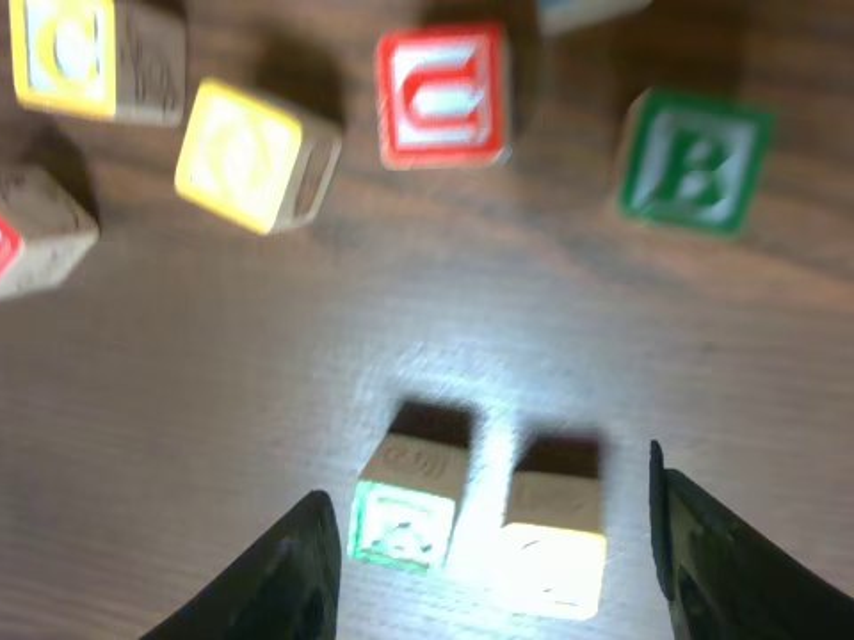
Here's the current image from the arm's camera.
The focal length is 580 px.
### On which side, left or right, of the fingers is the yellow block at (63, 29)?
Confirmed: left.

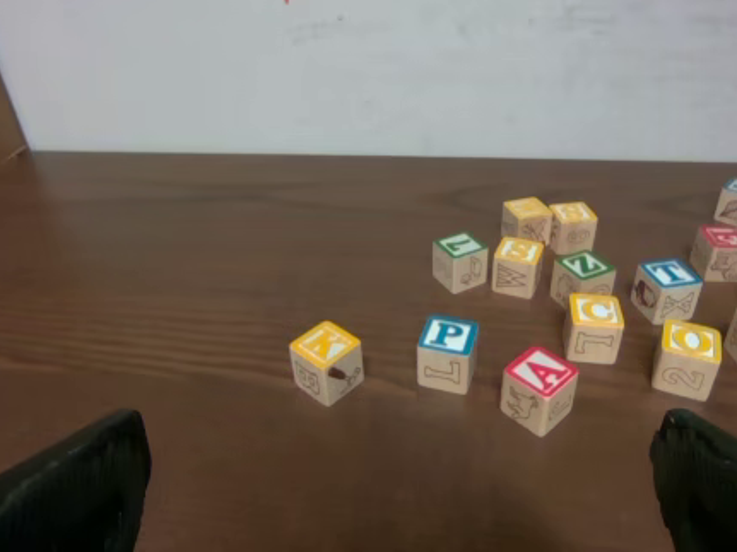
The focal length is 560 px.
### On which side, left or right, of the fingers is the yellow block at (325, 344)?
Confirmed: left.

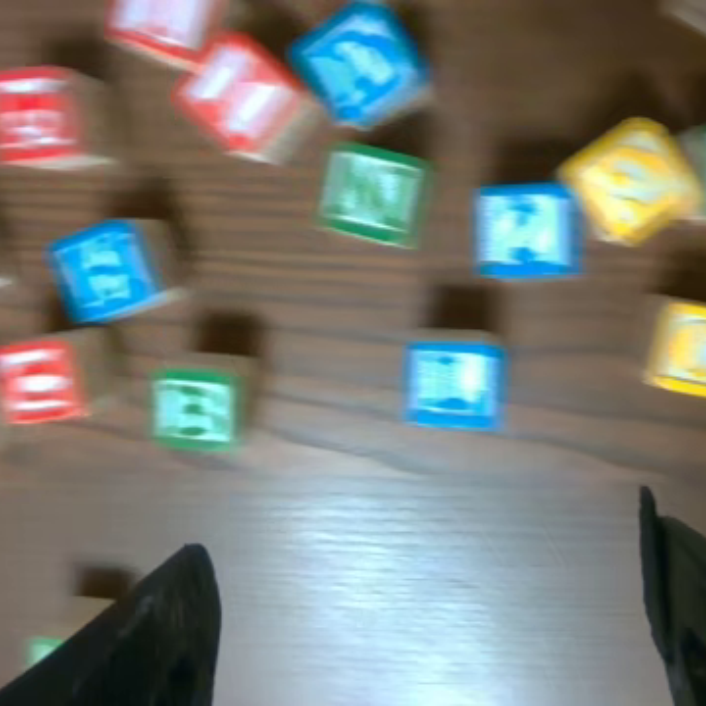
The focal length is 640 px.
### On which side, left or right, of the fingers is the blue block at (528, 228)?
Confirmed: right.

